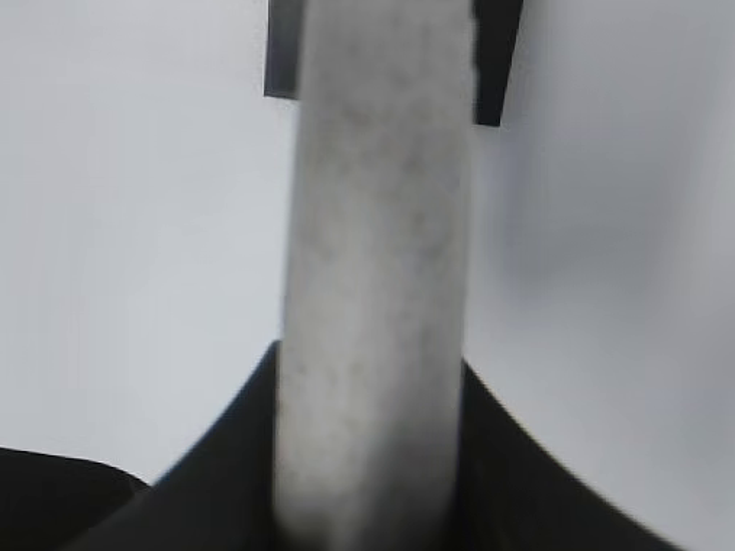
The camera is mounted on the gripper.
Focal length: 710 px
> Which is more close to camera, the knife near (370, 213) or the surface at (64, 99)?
knife near (370, 213)
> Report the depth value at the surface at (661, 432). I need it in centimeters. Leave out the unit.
28.5
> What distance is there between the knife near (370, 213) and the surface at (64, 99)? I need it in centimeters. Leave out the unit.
19.2
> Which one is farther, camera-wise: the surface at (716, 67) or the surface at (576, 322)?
surface at (576, 322)
